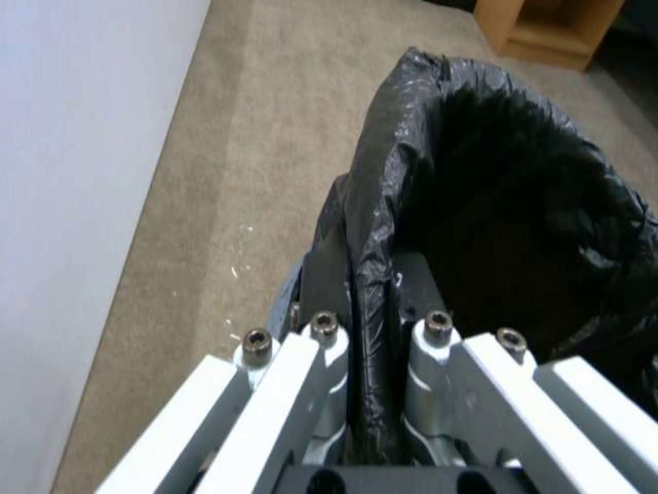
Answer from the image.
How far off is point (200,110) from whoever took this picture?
~84.7 cm.
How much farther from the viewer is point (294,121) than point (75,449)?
~43.9 cm.
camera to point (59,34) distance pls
~39.8 cm.
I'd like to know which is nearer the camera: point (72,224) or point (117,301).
Point (72,224).
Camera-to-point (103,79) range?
~49.7 cm.
